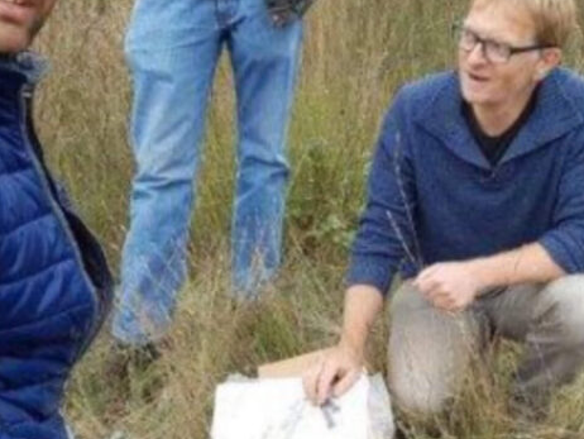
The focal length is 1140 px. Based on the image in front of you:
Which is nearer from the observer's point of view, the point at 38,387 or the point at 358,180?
the point at 38,387

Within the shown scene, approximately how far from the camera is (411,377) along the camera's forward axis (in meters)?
3.11

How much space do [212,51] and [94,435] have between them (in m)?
1.23

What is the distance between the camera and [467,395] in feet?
9.80

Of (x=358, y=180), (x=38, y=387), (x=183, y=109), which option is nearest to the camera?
(x=38, y=387)

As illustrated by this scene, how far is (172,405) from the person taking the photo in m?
3.31

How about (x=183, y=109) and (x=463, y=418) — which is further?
(x=183, y=109)

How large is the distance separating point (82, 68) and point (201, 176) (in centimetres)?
88

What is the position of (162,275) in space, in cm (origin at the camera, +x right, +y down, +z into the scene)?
(-41, 18, 362)

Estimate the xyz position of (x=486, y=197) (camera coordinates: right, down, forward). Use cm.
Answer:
(54, -6, 316)

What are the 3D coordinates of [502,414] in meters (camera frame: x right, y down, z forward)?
(0.56, 0.52, 2.98)

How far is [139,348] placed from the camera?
357 cm

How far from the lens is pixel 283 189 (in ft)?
12.6

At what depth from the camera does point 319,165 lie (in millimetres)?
4415

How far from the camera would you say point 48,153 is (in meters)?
4.54

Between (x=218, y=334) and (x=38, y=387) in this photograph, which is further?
(x=218, y=334)

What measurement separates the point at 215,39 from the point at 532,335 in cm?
134

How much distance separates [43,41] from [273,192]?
175 centimetres

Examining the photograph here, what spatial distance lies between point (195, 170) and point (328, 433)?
45.0 inches

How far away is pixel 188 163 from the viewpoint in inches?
142

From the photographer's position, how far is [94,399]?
11.6 feet

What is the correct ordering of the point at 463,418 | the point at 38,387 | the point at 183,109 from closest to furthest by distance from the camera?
the point at 38,387 → the point at 463,418 → the point at 183,109

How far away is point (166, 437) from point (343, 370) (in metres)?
0.59
